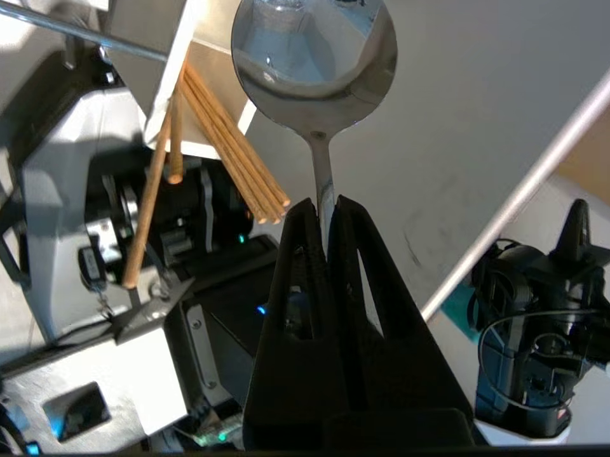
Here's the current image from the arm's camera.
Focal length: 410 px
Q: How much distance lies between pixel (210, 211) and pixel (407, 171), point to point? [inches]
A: ~25.7 in
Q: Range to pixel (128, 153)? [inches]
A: ~26.4 in
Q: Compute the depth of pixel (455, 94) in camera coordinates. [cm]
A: ~23.7 cm
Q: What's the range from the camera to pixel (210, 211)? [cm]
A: ~85.9 cm
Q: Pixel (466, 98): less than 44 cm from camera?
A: yes
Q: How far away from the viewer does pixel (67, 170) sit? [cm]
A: ~61.2 cm
